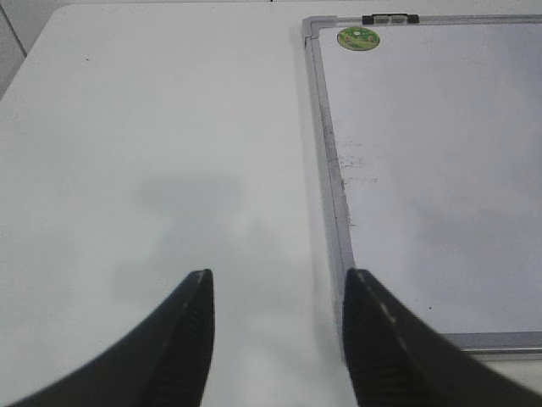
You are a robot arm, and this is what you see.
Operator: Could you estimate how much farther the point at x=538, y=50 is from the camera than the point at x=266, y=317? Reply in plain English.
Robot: 20.2 cm behind.
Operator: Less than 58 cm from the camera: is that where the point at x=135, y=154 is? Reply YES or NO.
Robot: YES
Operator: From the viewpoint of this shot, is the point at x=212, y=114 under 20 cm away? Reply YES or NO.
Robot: NO
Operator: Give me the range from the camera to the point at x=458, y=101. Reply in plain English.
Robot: Estimated at 46.4 cm.
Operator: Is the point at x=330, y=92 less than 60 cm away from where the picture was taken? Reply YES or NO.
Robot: YES
